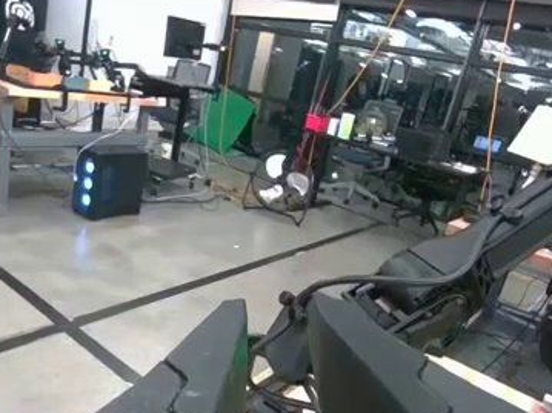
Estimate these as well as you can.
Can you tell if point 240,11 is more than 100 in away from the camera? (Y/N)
Y
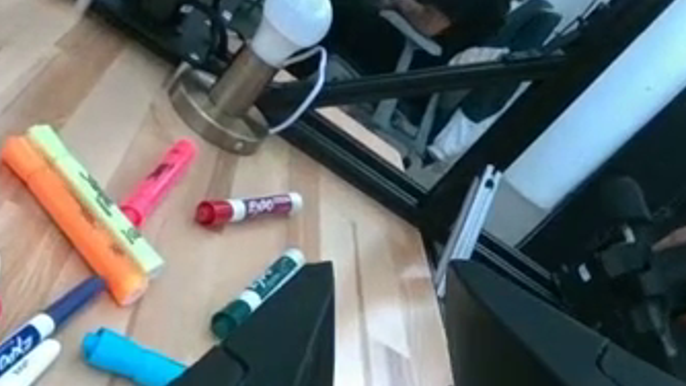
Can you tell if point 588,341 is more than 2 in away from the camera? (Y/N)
Y
